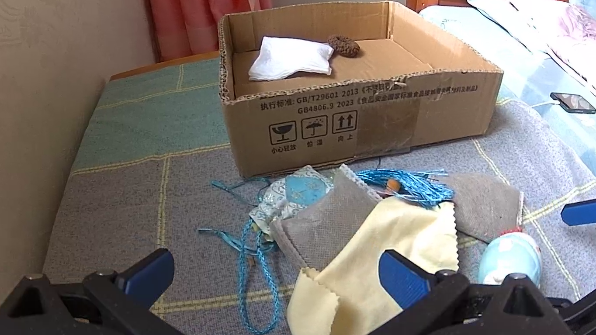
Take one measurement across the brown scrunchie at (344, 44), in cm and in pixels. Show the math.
Actual span ≈ 4.3 cm
Edges: (327, 42), (360, 50)
Span in pixels = √((360 − 327)² + (50 − 42)²) = 34 px
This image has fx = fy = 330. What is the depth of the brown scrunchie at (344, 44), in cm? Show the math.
Depth = focal length × actual span ÷ span in pixels = 330 × 4.3 ÷ 34 = 41.7 cm
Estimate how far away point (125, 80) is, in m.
0.425
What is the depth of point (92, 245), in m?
0.229
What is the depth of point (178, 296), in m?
0.197
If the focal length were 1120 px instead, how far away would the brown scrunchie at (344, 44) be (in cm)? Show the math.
Depth = focal length × actual span ÷ span in pixels = 1120 × 4.3 ÷ 34 = 141.6 cm
